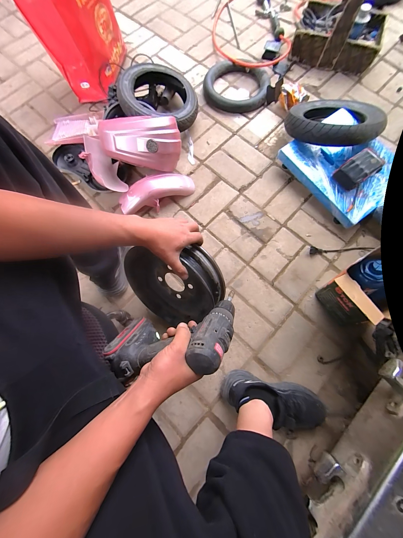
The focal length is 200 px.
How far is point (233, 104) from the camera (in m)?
0.834
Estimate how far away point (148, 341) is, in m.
0.312
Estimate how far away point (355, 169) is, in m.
0.609
